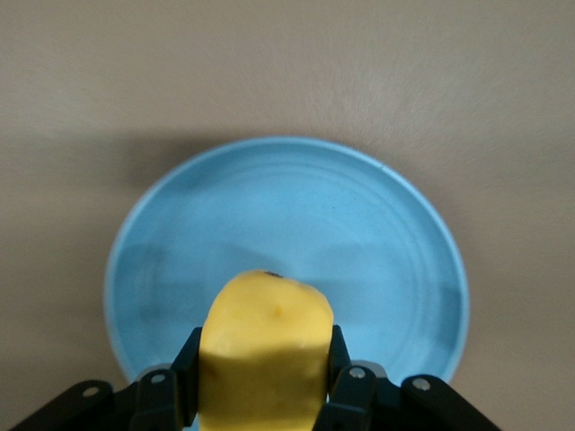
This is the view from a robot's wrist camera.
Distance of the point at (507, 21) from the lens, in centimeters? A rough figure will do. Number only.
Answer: 17
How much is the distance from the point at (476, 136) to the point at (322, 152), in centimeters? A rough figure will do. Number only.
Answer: 9
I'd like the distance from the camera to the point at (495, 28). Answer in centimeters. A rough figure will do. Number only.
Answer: 17
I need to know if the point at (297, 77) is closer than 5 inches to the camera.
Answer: No.
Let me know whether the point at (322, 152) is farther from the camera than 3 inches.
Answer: Yes.
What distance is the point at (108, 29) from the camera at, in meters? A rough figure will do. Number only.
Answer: 0.18
